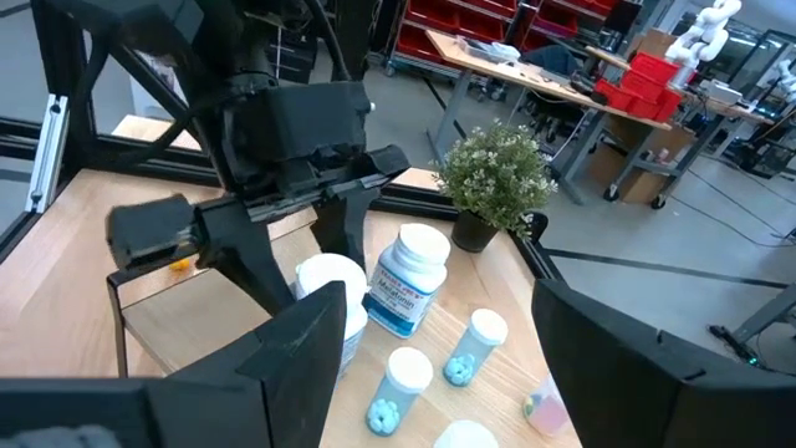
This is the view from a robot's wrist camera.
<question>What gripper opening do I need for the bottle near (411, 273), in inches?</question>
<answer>1.9 inches</answer>
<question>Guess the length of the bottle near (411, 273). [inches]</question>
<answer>3.4 inches</answer>
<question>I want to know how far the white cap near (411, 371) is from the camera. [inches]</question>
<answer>8.7 inches</answer>
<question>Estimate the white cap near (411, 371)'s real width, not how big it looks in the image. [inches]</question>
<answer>1.0 inches</answer>
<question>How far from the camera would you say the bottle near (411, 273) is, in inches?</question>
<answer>11.3 inches</answer>
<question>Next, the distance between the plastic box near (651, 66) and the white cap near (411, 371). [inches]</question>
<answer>122.1 inches</answer>
